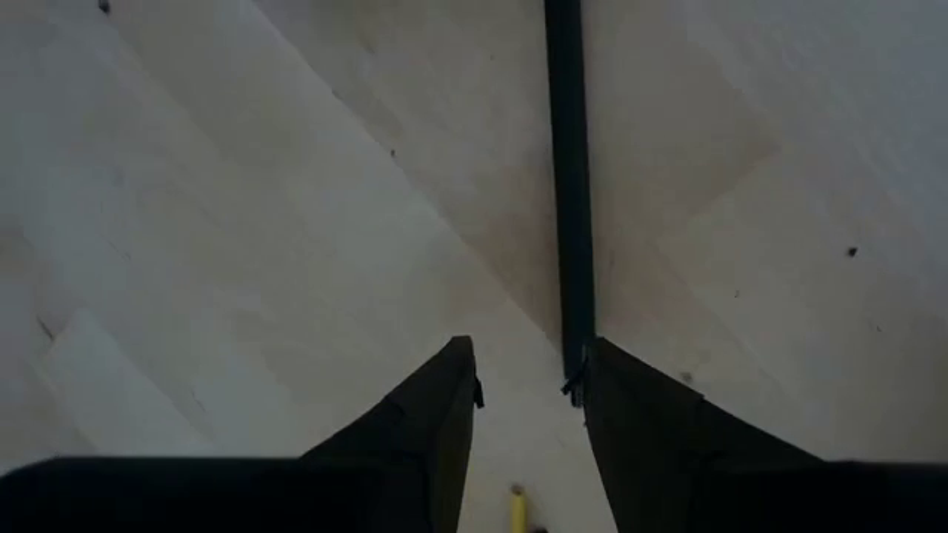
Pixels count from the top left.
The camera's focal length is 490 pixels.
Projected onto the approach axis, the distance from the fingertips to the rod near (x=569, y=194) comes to 38mm.
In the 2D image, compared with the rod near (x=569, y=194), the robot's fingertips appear lower.
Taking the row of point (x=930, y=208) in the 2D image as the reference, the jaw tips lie below it.
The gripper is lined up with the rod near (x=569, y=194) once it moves 15mm right and 28mm up.
